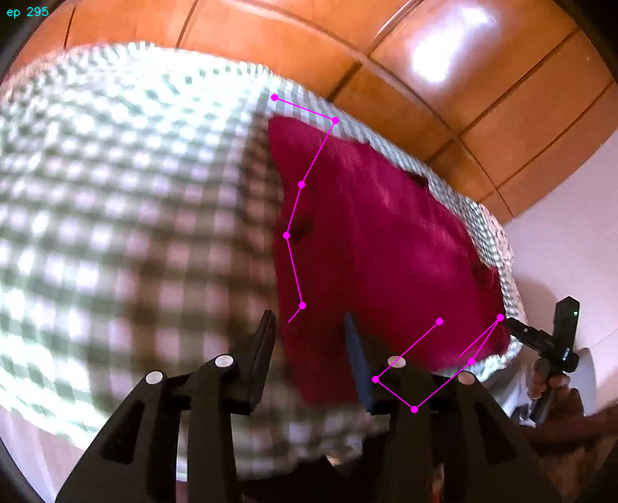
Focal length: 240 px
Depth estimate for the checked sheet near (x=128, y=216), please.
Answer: roughly 126 millimetres
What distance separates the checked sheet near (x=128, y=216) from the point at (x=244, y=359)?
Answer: roughly 128 millimetres
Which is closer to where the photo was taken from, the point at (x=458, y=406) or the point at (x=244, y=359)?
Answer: the point at (x=458, y=406)
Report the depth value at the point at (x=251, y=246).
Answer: roughly 171 millimetres
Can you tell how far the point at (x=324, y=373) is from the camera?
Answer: roughly 143 millimetres
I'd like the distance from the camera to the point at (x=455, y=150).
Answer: roughly 604 millimetres
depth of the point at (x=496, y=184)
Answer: roughly 715 millimetres
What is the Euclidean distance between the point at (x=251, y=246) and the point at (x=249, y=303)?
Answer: roughly 45 millimetres
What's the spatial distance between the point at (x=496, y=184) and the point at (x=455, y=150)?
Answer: roughly 325 millimetres
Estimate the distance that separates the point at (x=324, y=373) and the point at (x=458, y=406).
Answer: roughly 101 millimetres
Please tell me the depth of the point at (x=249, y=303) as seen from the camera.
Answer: roughly 147 millimetres
